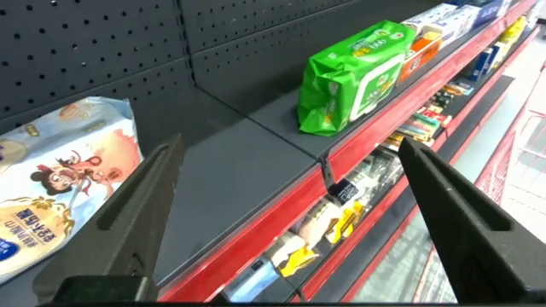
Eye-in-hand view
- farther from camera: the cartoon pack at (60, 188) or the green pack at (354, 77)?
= green pack
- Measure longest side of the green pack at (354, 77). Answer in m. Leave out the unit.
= 0.211
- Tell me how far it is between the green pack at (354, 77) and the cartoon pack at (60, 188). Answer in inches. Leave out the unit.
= 13.0
